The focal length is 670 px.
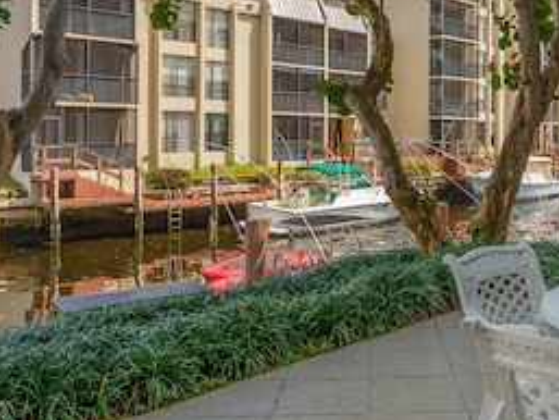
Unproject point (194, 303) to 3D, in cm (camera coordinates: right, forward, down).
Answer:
(-75, 657, 85)

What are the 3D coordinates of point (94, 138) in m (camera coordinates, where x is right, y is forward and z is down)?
(-6.45, 25.22, -2.67)

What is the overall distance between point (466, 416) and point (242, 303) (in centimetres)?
235

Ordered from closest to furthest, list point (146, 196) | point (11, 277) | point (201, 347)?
point (201, 347)
point (11, 277)
point (146, 196)

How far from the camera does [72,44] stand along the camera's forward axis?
80.3ft

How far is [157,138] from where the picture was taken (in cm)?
2676

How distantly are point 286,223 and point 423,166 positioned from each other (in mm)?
8496

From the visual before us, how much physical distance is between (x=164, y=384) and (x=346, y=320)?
5.24 ft

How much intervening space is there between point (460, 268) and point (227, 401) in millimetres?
1622

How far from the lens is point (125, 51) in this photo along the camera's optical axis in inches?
1010

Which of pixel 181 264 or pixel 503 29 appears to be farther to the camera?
pixel 181 264

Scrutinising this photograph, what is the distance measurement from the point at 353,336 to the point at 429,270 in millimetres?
1421

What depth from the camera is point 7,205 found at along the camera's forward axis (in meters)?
20.5

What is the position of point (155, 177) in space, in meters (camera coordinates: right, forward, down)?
(-4.02, 23.47, -1.18)

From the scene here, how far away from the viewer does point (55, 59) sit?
17.6ft

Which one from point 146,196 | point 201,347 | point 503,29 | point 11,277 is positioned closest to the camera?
point 201,347

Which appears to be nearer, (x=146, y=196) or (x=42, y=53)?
(x=42, y=53)

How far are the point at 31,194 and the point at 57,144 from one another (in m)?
2.55

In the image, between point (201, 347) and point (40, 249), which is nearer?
point (201, 347)

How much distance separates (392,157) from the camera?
7.54m

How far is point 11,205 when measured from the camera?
20563 mm

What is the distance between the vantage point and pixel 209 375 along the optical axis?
4520mm

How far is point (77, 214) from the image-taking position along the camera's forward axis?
21.0 metres
